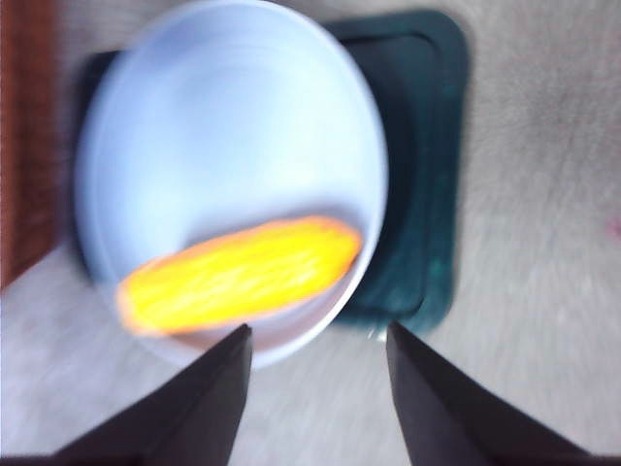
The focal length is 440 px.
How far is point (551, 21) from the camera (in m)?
0.195
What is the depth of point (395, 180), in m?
0.225
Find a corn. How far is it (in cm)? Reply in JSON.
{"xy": [236, 277], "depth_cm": 21.6}
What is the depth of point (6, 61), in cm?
27.2
